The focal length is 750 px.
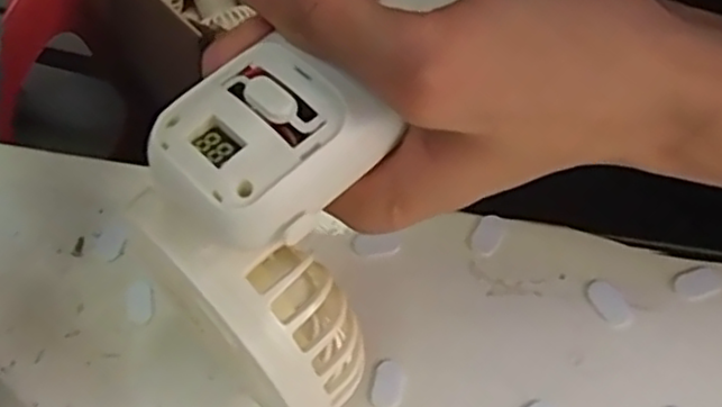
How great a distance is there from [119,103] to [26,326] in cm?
75.8

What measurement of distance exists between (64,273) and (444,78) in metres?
0.189

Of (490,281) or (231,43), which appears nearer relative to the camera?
(231,43)

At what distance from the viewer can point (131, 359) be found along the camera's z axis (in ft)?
0.880

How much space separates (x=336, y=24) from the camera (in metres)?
0.172

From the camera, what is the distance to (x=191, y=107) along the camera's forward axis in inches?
7.30

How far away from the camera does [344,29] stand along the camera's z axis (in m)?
0.171

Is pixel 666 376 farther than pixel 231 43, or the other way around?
pixel 666 376

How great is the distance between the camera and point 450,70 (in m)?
0.163

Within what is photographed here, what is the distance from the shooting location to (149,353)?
0.883ft

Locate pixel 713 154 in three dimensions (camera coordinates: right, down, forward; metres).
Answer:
(0.084, -0.012, 0.191)

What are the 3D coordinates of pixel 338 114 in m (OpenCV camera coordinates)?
(-0.006, -0.021, 0.180)

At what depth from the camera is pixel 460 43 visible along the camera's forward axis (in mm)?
163

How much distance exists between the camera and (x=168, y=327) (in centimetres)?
27.3

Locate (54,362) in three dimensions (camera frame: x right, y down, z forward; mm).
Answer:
(-113, 59, 268)

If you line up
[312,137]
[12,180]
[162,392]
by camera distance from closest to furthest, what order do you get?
[312,137] → [162,392] → [12,180]

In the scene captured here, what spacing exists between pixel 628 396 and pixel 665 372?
0.016 meters

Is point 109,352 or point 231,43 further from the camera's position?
point 109,352

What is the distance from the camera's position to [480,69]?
16.4 cm

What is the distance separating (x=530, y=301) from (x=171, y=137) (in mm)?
158

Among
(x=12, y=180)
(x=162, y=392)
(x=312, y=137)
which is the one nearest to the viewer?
(x=312, y=137)
